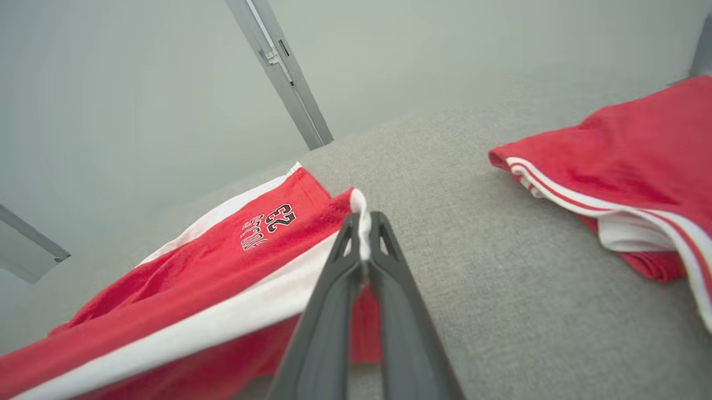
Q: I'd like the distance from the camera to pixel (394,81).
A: About 24.4 in
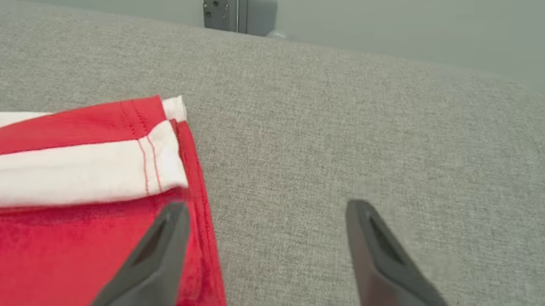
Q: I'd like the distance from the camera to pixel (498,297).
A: About 6.5 in
